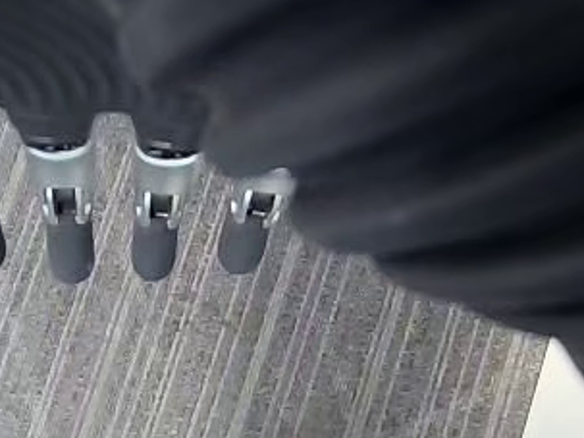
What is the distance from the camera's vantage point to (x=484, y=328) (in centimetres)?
59.0

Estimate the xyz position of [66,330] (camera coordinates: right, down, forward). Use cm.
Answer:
(-22.2, 10.9, 55.1)

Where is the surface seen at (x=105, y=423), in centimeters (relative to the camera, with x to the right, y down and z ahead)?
(-18.1, 19.9, 54.2)

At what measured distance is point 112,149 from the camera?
1.935 feet

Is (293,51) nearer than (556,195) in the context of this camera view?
Yes

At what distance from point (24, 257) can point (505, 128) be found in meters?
0.559

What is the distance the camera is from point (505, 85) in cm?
7.4

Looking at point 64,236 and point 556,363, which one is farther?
point 556,363

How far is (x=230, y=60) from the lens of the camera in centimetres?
7.2

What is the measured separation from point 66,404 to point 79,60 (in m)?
0.536

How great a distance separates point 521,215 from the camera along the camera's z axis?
0.095 metres

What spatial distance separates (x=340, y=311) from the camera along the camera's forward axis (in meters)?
0.584

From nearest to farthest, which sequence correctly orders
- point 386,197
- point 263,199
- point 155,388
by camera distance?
1. point 386,197
2. point 263,199
3. point 155,388

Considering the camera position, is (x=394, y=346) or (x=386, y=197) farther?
(x=394, y=346)

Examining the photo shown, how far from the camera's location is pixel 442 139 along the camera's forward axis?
3.46 inches

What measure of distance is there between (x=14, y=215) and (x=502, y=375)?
1.634 feet

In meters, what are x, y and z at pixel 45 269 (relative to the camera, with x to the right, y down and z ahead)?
(-0.246, 0.048, 0.558)

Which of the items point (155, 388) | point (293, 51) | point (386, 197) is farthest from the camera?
point (155, 388)

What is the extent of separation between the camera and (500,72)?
0.235ft

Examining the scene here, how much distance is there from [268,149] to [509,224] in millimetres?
39

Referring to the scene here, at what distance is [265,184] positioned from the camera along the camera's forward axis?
20.1 cm
